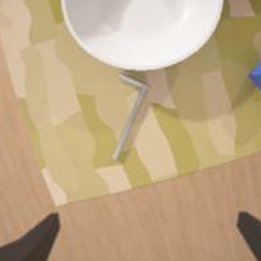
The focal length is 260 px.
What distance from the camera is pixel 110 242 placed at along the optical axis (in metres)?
1.106

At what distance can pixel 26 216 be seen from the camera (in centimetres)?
112.4

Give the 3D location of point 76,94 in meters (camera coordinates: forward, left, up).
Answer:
(0.236, 0.050, 0.034)

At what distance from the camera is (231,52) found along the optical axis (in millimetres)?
217

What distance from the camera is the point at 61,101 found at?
238mm

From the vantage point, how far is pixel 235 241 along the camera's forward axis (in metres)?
1.056

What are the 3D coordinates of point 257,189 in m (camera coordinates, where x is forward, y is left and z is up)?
(1.004, -0.549, -0.256)

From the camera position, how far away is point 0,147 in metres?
1.072

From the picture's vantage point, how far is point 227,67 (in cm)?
21.9

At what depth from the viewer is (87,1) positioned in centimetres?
20.7
